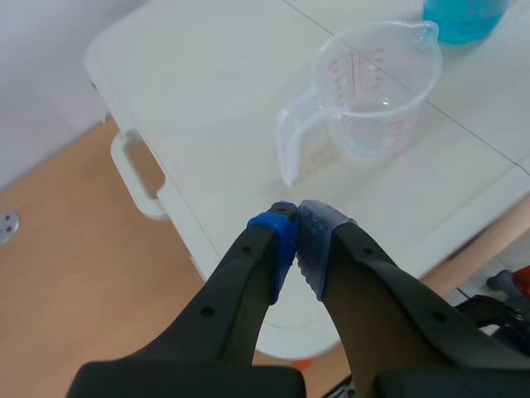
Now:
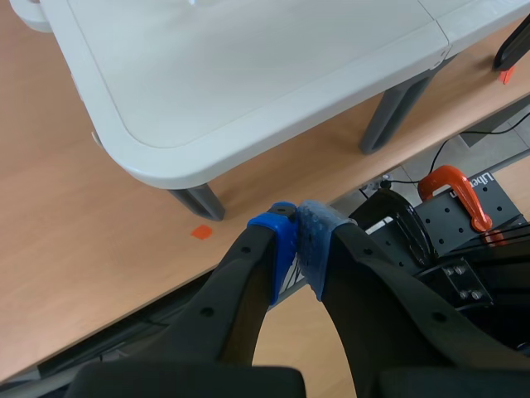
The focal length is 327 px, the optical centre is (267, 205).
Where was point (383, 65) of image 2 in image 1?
[478, 216]
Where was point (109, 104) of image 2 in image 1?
hidden
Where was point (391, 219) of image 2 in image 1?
[498, 326]
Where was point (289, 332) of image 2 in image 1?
out of view
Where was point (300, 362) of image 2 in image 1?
out of view
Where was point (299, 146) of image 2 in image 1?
hidden
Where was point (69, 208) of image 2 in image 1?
hidden
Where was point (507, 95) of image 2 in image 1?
out of view
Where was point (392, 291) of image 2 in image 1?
on the gripper
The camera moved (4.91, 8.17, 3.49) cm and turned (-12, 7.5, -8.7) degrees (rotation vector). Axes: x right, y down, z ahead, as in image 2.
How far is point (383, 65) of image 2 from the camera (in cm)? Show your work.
Match in image 1: (478, 216)
Lens distortion: small
Without the rotation = (478, 216) rotated by (12, -7.5, 8.7) degrees = (424, 176)
Parallax in y = 176 - 65 = 111 px
Pixels from centre = 176 - 205 = -29 px
Depth = (focal length · move down - pixels from centre · move ahead) / parallax = (327 · 8.17 - (-29) · 3.49) / 111 = (2671.59 - (-101.21)) / 111 = 2772.8 / 111 = 25.0 cm
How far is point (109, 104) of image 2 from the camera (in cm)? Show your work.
Match in image 1: hidden, so can't triangulate
Depth by eye ≈ 23.7 cm
